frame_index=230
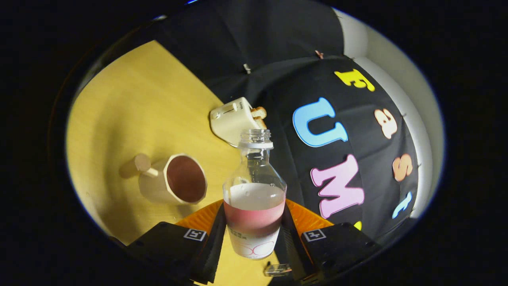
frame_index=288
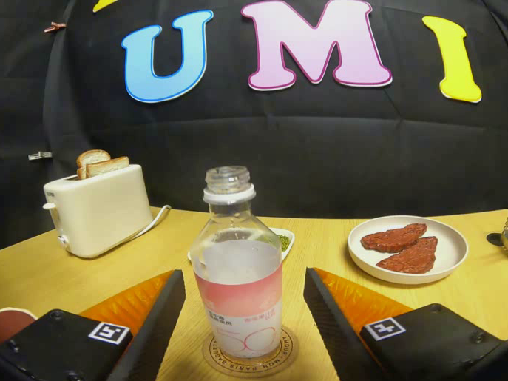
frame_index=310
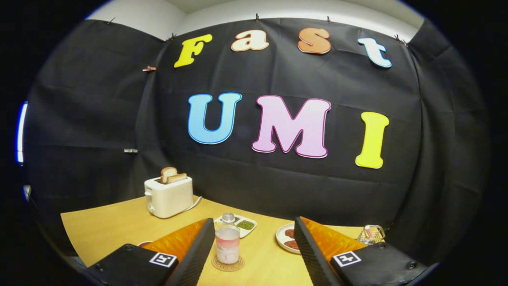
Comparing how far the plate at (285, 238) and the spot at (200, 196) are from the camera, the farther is the spot at (200, 196).
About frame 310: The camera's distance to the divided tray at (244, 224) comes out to 510 millimetres.
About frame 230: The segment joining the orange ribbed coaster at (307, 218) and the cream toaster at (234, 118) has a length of 415 millimetres.
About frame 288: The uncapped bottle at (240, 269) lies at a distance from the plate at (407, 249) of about 311 millimetres.
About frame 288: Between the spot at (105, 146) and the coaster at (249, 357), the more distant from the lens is the spot at (105, 146).
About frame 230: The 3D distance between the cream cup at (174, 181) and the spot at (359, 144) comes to 836 millimetres.
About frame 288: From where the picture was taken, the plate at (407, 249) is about 307 millimetres away.
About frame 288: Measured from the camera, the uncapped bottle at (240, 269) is 120 millimetres away.
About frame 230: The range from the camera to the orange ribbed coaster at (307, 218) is 92 millimetres.
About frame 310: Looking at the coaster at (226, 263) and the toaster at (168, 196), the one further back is the toaster.
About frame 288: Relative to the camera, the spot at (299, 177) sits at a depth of 538 millimetres.
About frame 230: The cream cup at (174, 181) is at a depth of 186 millimetres.
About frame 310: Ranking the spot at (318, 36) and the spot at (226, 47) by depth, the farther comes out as the spot at (226, 47).
